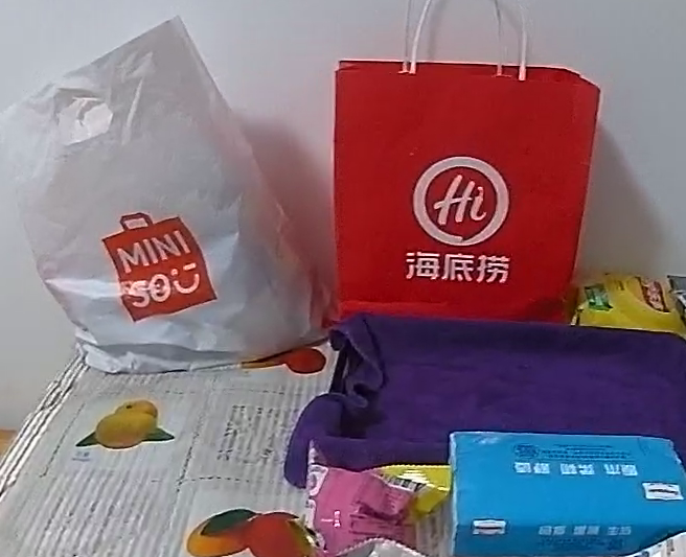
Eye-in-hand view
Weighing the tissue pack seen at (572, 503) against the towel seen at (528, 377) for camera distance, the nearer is the tissue pack.
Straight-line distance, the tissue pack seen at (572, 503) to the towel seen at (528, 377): 23.4 cm.
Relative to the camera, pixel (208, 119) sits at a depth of 52.3 cm.
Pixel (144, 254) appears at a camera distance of 56.8 cm.
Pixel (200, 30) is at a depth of 63.0 cm.
